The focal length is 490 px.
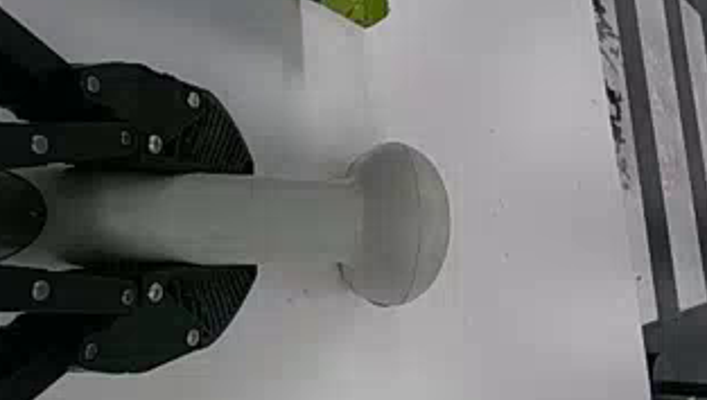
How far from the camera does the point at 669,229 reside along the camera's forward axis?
101.50 inches

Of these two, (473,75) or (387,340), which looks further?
(473,75)

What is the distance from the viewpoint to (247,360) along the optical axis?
0.207 metres

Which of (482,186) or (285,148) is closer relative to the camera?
(285,148)

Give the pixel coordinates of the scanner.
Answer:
(396, 224)

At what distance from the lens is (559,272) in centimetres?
37.2

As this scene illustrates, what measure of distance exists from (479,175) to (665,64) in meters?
3.379

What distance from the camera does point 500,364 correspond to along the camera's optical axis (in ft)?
1.019

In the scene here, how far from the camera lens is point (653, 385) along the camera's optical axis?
210.0 cm

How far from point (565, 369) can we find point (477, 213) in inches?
5.92

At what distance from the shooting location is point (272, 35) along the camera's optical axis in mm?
243

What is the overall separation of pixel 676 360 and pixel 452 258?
276.4cm

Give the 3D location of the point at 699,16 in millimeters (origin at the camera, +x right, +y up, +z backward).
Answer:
(2810, 1499, -3729)

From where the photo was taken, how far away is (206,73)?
218mm

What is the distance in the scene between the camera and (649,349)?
2185mm

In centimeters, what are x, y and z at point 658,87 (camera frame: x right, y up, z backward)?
(186.1, 69.5, -282.2)

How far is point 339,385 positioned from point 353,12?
0.587 feet

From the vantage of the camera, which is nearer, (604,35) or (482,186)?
(482,186)
